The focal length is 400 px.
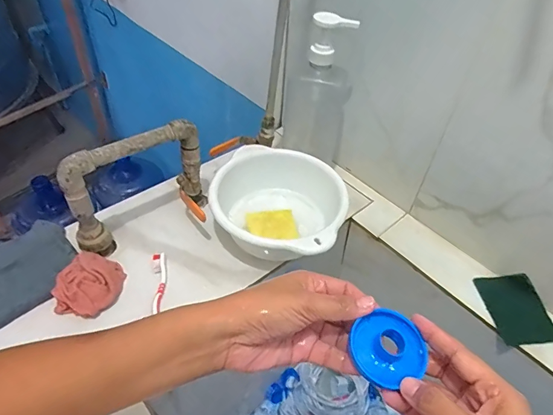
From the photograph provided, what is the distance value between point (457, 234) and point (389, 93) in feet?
0.816

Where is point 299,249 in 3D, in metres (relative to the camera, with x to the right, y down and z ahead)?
(0.029, 0.055, 0.519)

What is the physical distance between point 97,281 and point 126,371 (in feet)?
0.901

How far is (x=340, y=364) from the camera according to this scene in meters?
0.294

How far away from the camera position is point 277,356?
0.975 feet

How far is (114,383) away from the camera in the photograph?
10.68 inches

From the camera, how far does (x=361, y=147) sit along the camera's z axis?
2.320ft

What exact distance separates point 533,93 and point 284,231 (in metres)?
0.360

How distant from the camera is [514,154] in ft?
1.679

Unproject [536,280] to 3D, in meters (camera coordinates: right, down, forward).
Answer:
(0.365, 0.102, 0.560)

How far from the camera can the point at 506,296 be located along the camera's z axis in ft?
1.879

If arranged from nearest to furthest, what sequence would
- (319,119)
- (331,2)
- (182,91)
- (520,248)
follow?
(520,248)
(331,2)
(319,119)
(182,91)

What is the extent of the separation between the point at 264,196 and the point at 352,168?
0.183 meters

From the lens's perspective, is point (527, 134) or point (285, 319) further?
point (527, 134)

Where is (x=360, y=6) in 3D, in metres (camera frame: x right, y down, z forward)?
(0.127, -0.306, 0.608)

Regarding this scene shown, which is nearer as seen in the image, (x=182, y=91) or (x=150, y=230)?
(x=150, y=230)

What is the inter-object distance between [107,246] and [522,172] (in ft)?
1.880

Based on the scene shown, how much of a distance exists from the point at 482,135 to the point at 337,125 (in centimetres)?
24.3

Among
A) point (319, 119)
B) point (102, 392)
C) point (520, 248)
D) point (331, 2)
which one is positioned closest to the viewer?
point (102, 392)

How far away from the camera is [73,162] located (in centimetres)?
47.4

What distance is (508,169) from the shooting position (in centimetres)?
52.5

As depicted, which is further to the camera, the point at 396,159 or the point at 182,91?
the point at 182,91

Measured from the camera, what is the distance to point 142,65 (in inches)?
63.90
